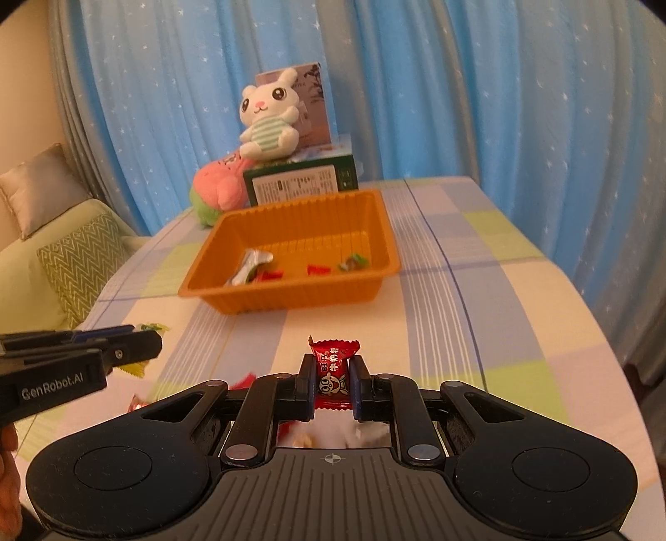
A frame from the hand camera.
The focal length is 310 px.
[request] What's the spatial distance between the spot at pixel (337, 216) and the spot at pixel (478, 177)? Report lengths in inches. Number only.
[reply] 16.7
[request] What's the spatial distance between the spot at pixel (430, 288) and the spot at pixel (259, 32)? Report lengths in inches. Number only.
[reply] 32.3
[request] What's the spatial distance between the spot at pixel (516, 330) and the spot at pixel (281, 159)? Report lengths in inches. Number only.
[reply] 19.1
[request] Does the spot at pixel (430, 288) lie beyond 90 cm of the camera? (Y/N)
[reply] N.
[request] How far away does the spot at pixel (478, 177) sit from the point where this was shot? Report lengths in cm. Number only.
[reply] 67.5
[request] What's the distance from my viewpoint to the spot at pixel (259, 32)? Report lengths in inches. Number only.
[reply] 24.8
